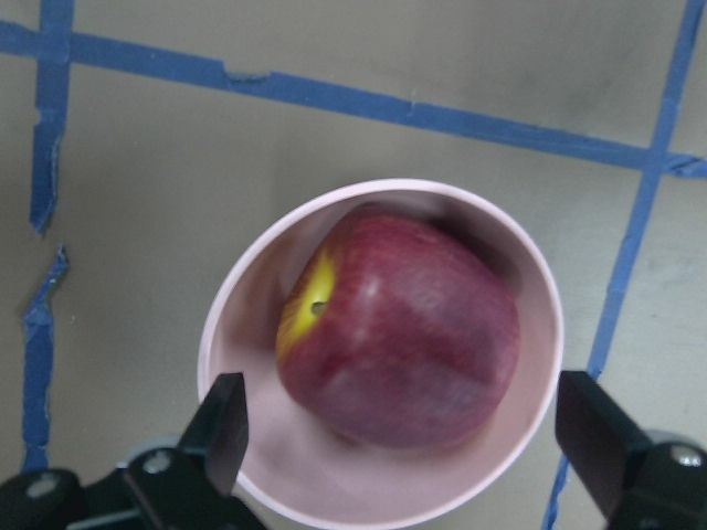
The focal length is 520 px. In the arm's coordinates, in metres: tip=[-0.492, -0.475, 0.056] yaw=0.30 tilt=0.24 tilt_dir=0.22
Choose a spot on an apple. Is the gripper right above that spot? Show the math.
Apple: pixel (396, 345)
Spot straight below the gripper: (399, 387)
Gap right in the image ≈ -0.002 m
Gap up in the image ≈ 0.014 m
Image right, in the arm's axes = (cos(yaw), sin(yaw)) = (cos(0.30), sin(0.30)) = (0.955, 0.296)
Image up, in the arm's axes = (-sin(yaw), cos(yaw)) = (-0.296, 0.955)
Move = gap right × image right + gap up × image up = -0.002 × (0.955, 0.296) + 0.014 × (-0.296, 0.955) = (-0.006, 0.013) m
Goal = tip + move = (-0.492, -0.475) + (-0.006, 0.013) = (-0.498, -0.462) m
Length of the move = √((-0.006)² + 0.013²) = 0.014 m
Lined up (within 0.02 m)? 0.014 < 0.02, so yes
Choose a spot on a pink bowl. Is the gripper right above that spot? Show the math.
Pink bowl: pixel (323, 480)
Spot straight below the gripper: (399, 387)
Gap right in the image ≈ -0.022 m
Gap up in the image ≈ -0.045 m
Image right, in the arm's axes = (cos(yaw), sin(yaw)) = (cos(0.30), sin(0.30)) = (0.955, 0.296)
Image up, in the arm's axes = (-sin(yaw), cos(yaw)) = (-0.296, 0.955)
Move = gap right × image right + gap up × image up = -0.022 × (0.955, 0.296) + (-0.045) × (-0.296, 0.955) = (-0.008, -0.049) m
Goal = tip + move = (-0.492, -0.475) + (-0.008, -0.049) = (-0.500, -0.524) m
Length of the move = √((-0.008)² + (-0.049)²) = 0.050 m
Lined up (within 0.02 m)? 0.050 ≥ 0.02, so no
